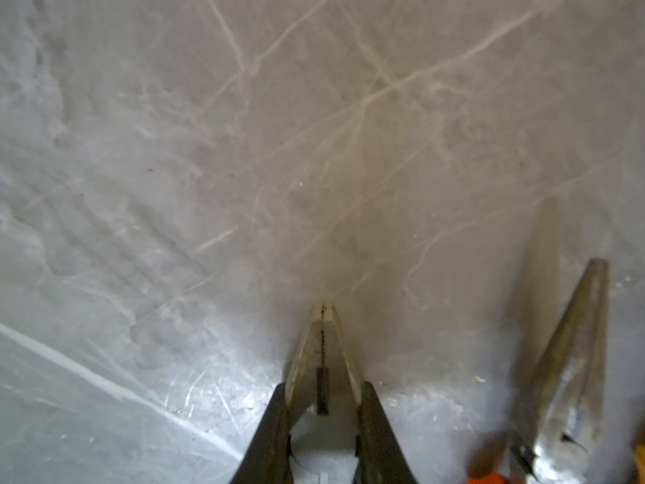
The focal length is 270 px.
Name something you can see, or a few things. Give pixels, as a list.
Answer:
- orange-handled pliers (323, 348)

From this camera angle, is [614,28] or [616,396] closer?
[614,28]

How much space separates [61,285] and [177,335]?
0.042 meters

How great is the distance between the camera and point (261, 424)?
2.94 inches

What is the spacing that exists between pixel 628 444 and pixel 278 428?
130 mm

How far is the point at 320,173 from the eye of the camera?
8.4 cm

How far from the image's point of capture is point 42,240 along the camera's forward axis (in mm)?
88

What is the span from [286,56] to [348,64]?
18mm

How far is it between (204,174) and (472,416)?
0.398 feet

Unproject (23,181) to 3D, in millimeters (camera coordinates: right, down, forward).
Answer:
(-95, -18, 85)

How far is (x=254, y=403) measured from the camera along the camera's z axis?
0.099 metres

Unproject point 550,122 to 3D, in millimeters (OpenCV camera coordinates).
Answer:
(67, -33, 81)

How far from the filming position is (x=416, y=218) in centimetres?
8.6

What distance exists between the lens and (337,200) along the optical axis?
8.5 cm

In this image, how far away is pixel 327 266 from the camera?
0.089 m

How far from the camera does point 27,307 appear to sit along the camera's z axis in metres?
0.093
